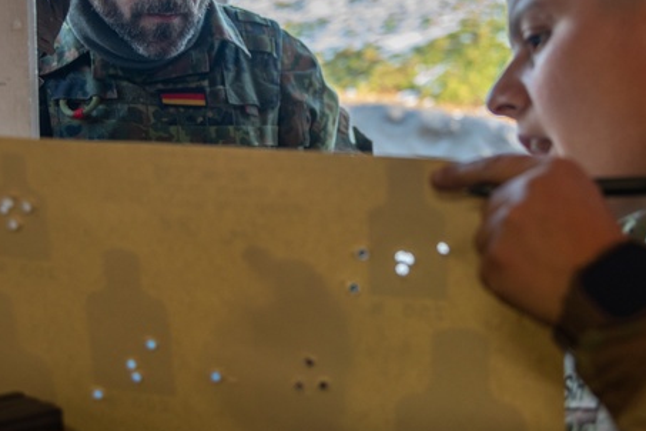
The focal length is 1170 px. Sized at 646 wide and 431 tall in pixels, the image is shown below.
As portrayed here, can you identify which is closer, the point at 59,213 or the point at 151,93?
the point at 59,213

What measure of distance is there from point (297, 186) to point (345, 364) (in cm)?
14

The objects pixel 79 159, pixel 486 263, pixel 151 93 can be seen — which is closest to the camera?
pixel 486 263

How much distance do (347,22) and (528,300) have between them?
7.52 feet

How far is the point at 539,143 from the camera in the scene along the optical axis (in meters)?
1.08

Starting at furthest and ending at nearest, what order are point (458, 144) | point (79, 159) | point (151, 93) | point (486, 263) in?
point (458, 144), point (151, 93), point (79, 159), point (486, 263)

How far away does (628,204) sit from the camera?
1.02m

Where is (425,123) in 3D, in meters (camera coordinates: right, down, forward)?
(0.27, -0.24, 3.09)

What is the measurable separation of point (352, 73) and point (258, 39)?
877mm

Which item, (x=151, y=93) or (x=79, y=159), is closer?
(x=79, y=159)

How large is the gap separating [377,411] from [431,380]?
5 cm

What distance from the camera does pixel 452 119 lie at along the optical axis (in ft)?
10.1

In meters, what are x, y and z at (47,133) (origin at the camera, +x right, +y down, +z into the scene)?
(-0.45, -0.13, 1.94)

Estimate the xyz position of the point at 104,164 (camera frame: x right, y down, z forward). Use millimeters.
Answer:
(-176, -41, 959)

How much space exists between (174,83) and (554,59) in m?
1.19

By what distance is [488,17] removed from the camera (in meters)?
3.15

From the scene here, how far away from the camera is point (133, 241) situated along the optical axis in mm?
953

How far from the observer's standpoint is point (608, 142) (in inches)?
38.6

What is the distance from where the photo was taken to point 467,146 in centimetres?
305

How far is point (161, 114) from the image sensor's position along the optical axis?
6.81 feet

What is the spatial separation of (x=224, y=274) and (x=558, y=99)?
0.32 meters

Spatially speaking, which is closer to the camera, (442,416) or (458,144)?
(442,416)

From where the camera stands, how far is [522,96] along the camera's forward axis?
3.45ft
